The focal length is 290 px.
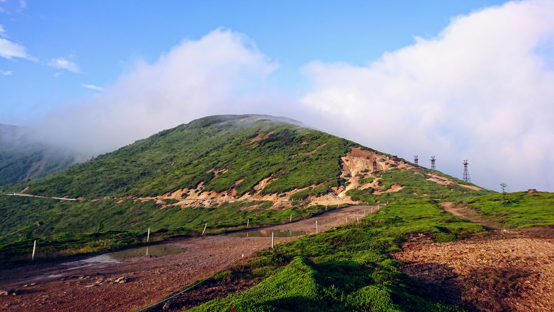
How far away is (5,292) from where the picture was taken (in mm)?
15711

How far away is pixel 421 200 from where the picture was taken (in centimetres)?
7131

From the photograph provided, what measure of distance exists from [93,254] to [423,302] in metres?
28.1

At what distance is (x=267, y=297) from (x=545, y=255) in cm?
1973

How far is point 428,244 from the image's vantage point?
2441cm

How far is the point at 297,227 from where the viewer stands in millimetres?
47000

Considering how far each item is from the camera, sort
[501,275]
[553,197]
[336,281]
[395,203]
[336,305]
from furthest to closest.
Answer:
[395,203], [553,197], [501,275], [336,281], [336,305]

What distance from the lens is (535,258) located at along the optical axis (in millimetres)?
19047

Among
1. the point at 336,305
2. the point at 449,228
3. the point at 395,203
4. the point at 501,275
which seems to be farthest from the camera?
the point at 395,203

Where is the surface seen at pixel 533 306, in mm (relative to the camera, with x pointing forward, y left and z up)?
(13609, -11881, -6955)

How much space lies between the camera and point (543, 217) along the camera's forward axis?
1406 inches

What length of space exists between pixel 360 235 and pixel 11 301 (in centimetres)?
2560

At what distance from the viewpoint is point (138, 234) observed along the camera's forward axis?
37.2 meters

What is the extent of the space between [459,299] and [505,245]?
38.9 ft

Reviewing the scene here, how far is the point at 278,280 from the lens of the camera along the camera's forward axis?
1441cm

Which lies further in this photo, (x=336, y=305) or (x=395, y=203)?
(x=395, y=203)

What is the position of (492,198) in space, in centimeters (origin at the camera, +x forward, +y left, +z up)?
(5888, -4317, -860)

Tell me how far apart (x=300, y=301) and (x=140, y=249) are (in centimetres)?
2503

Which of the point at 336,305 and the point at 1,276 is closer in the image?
the point at 336,305

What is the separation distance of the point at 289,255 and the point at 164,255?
12.5m

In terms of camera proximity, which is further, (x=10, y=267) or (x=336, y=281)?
(x=10, y=267)

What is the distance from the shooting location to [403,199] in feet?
255

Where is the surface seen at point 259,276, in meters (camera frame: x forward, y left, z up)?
(17.41, 1.04, -7.17)
